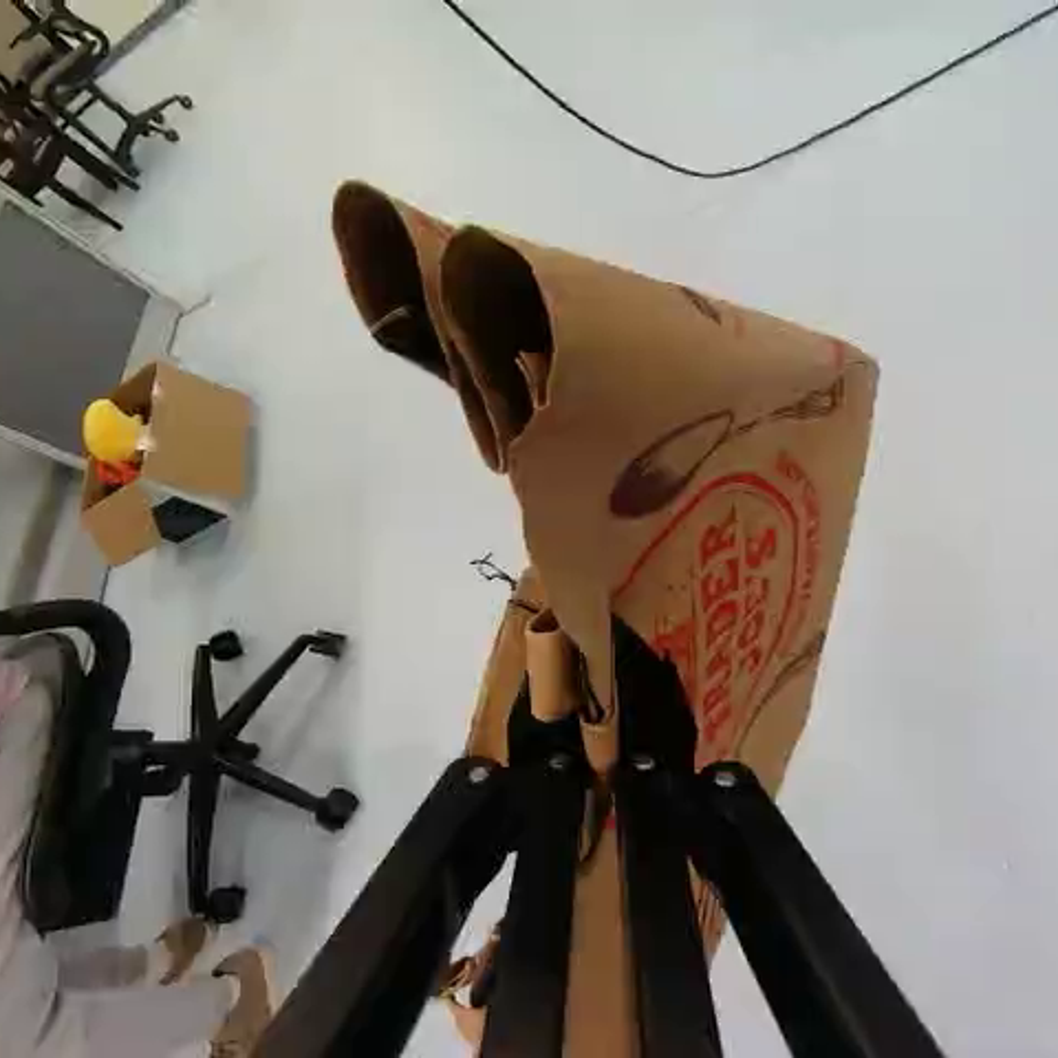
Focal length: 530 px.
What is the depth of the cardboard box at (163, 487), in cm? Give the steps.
Actual size ≈ 55.0 cm
Edges: (144, 552), (196, 378)
Apparent size = √((196 − 144)² + (552 − 378)²) = 182 px
Distance = focal length × actual size ÷ apparent size = 530 × 55.0 ÷ 182 = 160.2 cm
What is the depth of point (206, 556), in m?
1.675
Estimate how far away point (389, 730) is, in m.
1.188
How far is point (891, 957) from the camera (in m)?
0.732
